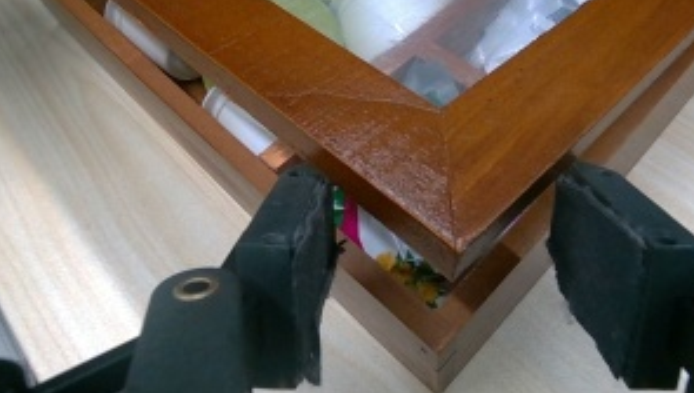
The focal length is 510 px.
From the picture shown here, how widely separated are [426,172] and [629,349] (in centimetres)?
4.0

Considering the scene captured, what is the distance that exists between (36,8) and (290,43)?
23.5cm

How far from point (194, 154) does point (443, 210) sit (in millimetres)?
134

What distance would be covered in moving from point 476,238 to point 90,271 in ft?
0.519

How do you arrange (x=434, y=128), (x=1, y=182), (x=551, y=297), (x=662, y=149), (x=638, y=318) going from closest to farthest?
(x=638, y=318) → (x=434, y=128) → (x=551, y=297) → (x=662, y=149) → (x=1, y=182)

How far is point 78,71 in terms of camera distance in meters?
0.248

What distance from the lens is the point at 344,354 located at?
16.1cm

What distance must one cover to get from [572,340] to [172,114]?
0.138 m

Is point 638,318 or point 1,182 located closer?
point 638,318

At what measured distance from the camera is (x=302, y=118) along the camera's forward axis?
0.310ft

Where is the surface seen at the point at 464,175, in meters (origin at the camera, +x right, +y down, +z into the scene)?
(0.020, -0.004, 0.084)

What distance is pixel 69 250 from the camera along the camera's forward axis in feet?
0.644

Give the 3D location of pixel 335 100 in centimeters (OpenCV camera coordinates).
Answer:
(-0.2, -1.8, 9.7)

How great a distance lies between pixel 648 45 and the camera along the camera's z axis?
10.5 centimetres

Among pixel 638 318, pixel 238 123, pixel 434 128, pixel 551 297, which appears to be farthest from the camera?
pixel 551 297

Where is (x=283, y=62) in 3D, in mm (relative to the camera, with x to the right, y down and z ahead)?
(-13, -28, 106)

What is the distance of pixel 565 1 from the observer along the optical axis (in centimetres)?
15.3

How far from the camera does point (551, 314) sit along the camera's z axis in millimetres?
156

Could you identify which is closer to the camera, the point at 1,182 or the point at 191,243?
the point at 191,243

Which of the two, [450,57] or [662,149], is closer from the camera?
[450,57]

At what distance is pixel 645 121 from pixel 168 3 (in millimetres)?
126

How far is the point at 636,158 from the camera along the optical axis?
166 millimetres

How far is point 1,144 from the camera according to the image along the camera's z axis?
9.04 inches
